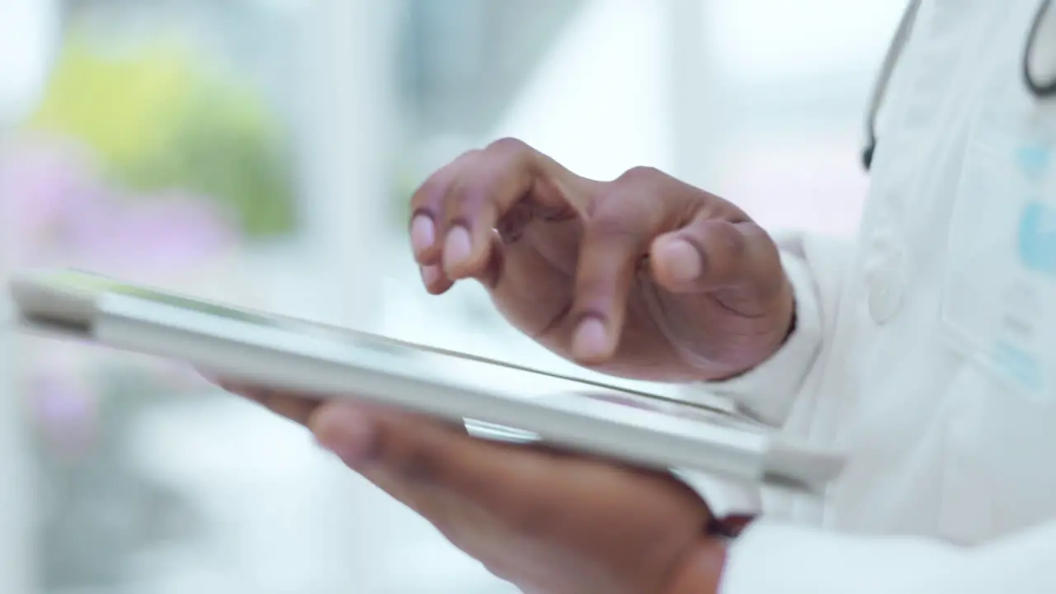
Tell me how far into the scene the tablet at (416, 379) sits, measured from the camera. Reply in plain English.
Estimated at 35.8 cm.
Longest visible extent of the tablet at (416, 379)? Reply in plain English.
It comes to about 21.3 cm.
